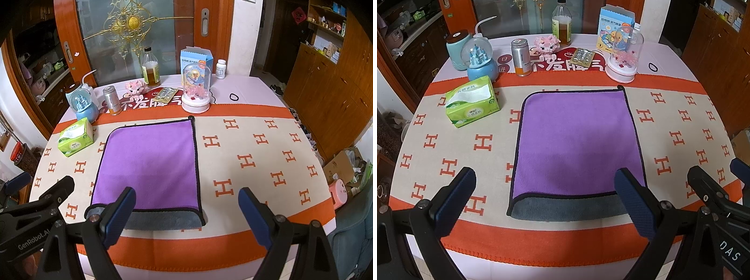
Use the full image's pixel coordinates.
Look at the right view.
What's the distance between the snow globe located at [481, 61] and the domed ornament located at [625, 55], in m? 0.427 m
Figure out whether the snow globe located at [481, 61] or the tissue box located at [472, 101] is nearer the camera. The tissue box
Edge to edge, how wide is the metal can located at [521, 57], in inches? 2.0 in
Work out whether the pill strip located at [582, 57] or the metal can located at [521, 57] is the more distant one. The pill strip
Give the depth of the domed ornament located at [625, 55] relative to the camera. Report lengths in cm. 41.8 cm
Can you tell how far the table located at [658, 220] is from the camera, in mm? 57 mm
